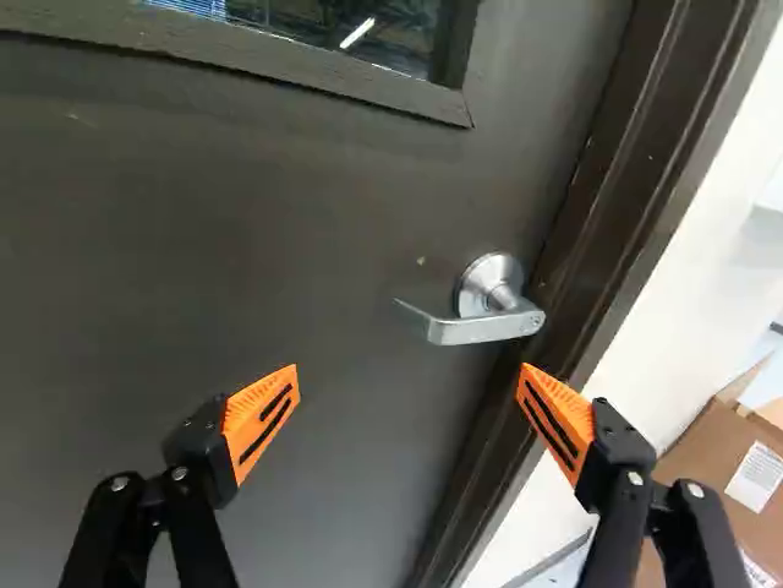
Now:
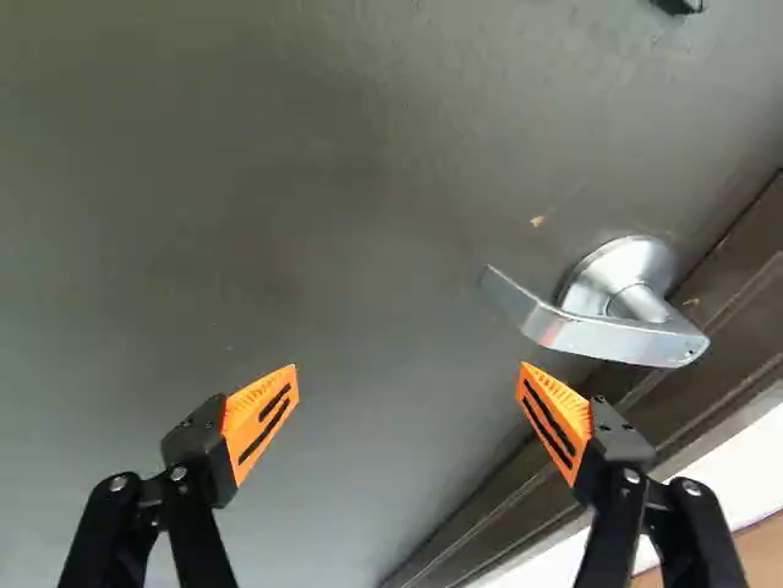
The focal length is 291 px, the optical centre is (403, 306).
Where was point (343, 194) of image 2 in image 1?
[280, 275]
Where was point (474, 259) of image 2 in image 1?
[386, 294]
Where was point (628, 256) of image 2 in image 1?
[491, 265]
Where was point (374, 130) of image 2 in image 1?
[293, 231]
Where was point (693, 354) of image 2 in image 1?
[538, 323]
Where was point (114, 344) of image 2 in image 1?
[106, 437]
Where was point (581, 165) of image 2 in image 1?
[438, 220]
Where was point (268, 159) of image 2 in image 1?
[220, 266]
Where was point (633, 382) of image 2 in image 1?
[525, 349]
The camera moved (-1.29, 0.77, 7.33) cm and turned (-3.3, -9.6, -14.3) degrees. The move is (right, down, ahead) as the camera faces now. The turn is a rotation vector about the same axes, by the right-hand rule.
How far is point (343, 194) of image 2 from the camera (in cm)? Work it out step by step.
In image 1: (280, 275)
Lens distortion: small
Corrected for the turn = (280, 275) rotated by (3.3, 9.6, 14.3) degrees = (346, 238)
Disparity in y = 238 - 194 = 44 px
Pixels from centre = 238 - 306 = -68 px
Depth = (focal length · move down - pixels from centre · move ahead) / disparity = (291 · 0.77 - (-68) · 7.33) / 44 = (224.07 - (-498.44)) / 44 = 722.51 / 44 = 16.4 cm
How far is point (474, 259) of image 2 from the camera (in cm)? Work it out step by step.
In image 1: (386, 294)
Lens distortion: small
Corrected for the turn = (386, 294) rotated by (3.3, 9.6, 14.3) degrees = (440, 279)
Disparity in x = 440 - 474 = -34 px
Pixels from centre = 440 - 403 = 37 px
Depth = (focal length · move right - pixels from centre · move ahead) / disparity = (291 · (-1.29) - 37 · 7.33) / (-34) = (-375.39 - 271.21) / (-34) = -646.6 / (-34) = 19.0 cm
